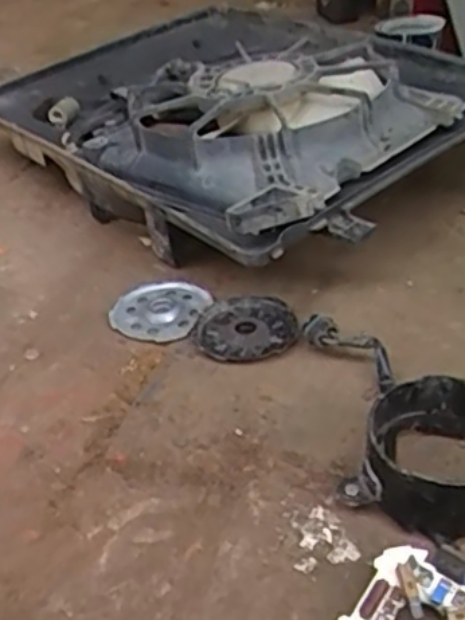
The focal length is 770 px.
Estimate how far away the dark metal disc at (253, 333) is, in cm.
77.2
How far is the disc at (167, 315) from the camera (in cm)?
82.5
